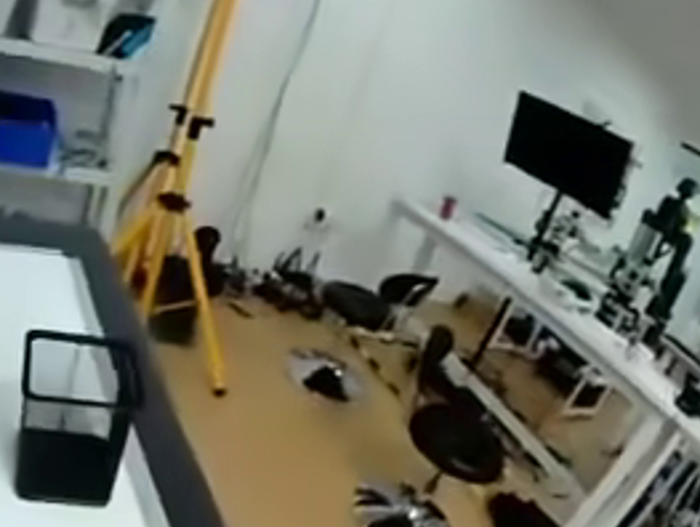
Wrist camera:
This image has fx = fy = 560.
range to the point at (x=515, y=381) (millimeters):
3239
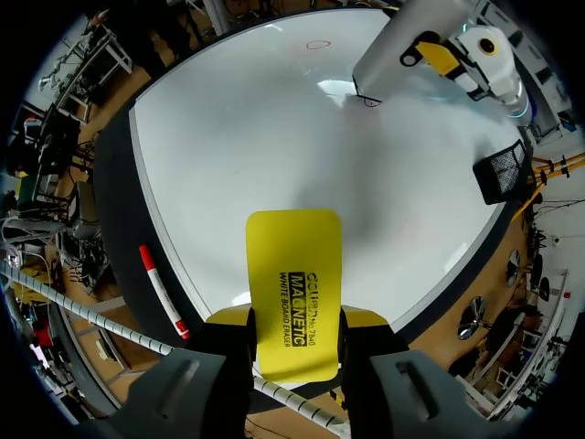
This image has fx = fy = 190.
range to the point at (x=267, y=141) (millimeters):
216
